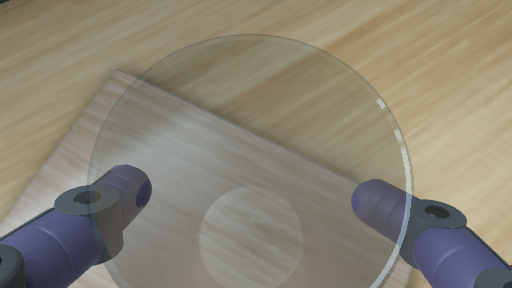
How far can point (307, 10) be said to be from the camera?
342mm

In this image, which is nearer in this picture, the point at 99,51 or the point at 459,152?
the point at 459,152

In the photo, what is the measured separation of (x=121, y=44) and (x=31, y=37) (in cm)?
7.7

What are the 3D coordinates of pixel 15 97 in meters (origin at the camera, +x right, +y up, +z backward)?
(-0.192, 0.037, -0.304)

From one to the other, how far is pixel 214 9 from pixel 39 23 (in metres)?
0.152

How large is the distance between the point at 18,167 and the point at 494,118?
371mm

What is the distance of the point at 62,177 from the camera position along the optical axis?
0.874 ft

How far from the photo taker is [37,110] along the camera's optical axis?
0.985ft

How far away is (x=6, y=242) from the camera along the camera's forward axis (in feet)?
0.289

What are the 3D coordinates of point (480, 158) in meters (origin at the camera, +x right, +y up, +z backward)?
(0.173, -0.011, -0.293)

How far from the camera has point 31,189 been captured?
0.263 metres

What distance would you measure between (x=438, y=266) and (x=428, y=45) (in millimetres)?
280

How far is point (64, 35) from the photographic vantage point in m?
0.326

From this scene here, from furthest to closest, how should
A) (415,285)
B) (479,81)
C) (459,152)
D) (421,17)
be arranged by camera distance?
(421,17) > (479,81) > (459,152) > (415,285)

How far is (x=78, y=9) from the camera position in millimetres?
337

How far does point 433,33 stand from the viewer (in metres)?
0.335

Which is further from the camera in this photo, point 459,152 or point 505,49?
point 505,49

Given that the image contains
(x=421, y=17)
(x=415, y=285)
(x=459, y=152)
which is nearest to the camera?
(x=415, y=285)

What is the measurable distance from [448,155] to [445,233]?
0.214 meters

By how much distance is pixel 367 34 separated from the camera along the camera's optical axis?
0.333m

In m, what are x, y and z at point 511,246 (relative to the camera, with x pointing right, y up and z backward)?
(0.181, -0.072, -0.269)

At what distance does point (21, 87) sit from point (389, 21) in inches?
12.46

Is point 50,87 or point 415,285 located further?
point 50,87
